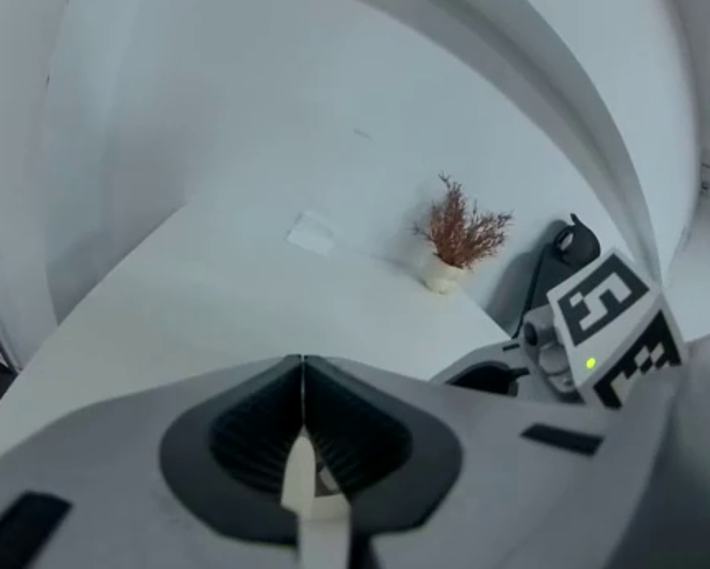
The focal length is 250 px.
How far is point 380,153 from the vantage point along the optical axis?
20.94 inches

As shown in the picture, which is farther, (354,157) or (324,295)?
(354,157)

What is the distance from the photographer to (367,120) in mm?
481

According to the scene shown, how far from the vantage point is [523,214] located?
78.7 centimetres

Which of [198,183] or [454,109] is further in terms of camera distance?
[454,109]

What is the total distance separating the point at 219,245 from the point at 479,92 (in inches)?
28.69

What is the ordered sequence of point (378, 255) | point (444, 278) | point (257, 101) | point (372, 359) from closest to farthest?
1. point (372, 359)
2. point (257, 101)
3. point (444, 278)
4. point (378, 255)

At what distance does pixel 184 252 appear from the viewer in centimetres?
32.2

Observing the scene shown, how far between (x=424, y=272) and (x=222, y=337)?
20.78 inches

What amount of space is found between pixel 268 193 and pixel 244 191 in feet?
0.186

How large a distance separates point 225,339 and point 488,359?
248mm

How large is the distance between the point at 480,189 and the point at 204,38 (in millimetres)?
798

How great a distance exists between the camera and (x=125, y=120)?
30.8 centimetres

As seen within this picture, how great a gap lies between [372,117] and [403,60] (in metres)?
0.159

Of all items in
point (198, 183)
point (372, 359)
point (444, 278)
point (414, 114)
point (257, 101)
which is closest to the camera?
point (372, 359)

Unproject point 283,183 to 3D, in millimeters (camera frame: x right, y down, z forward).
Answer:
(-156, -224, 503)

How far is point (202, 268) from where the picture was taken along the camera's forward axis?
315 mm

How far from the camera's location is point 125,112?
299 mm

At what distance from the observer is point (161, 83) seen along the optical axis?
0.298m

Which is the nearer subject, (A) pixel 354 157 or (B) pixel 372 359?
(B) pixel 372 359

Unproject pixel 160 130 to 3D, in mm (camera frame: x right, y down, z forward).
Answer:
(-401, -312, 351)

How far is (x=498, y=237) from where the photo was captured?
0.581 m

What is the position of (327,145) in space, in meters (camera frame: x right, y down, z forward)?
(-0.052, -0.304, 0.486)
